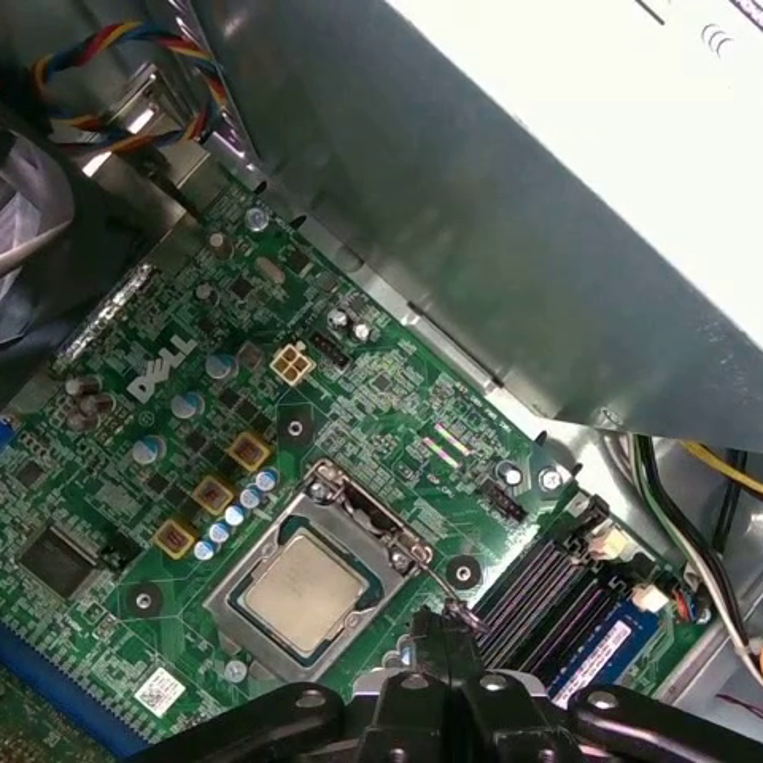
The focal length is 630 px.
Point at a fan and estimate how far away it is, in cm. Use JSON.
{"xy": [10, 245], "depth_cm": 14.3}
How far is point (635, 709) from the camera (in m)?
0.103
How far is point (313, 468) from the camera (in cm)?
20.6
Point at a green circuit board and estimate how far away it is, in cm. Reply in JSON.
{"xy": [374, 404], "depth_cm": 21.3}
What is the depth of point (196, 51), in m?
0.136
